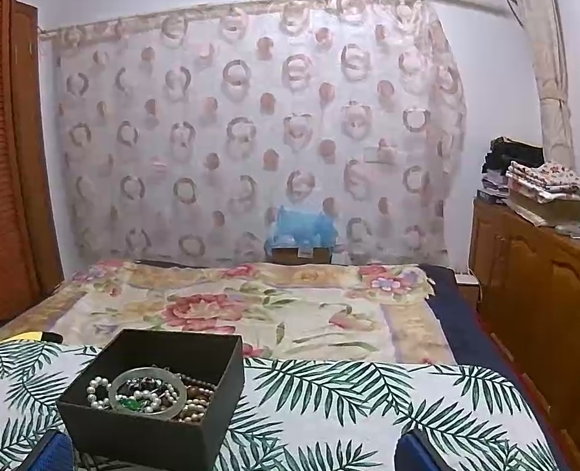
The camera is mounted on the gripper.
Question: Guess how far the spot at (476, 31) is from the lens. In m, please. Return JSON.
Answer: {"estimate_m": 1.91}

Question: Can you tell how far the spot at (306, 338) is from the camera in m? Return JSON.
Answer: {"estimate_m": 1.03}

Question: quick q: the spot at (227, 413) farther from cam than the spot at (295, 64)? Return JSON.
Answer: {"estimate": false}

Question: Am I right that the spot at (328, 216) is closer to the camera than the spot at (243, 373), or not? Return JSON.
Answer: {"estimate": false}

Question: The spot at (72, 117): less than 3 m from camera? Return JSON.
Answer: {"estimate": true}

